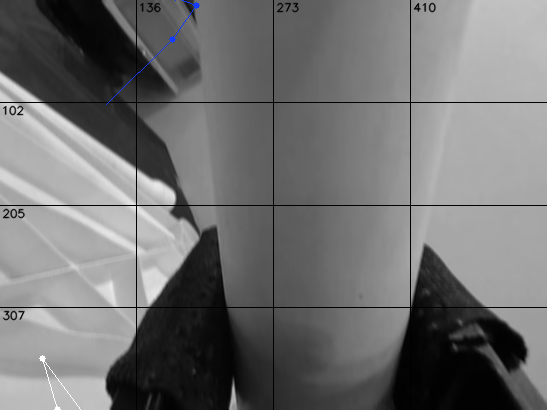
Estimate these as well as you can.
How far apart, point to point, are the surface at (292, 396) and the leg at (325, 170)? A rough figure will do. 4 cm.
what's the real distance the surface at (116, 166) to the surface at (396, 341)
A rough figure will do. 42 cm.
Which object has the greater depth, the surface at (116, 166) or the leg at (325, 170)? The surface at (116, 166).
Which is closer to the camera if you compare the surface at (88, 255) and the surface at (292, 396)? The surface at (292, 396).
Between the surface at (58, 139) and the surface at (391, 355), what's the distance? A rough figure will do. 31 cm.
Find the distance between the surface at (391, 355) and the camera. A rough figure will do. 6 cm.
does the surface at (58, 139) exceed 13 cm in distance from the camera Yes.
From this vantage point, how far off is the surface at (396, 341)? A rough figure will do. 6 cm.
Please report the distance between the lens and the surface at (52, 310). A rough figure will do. 22 cm.
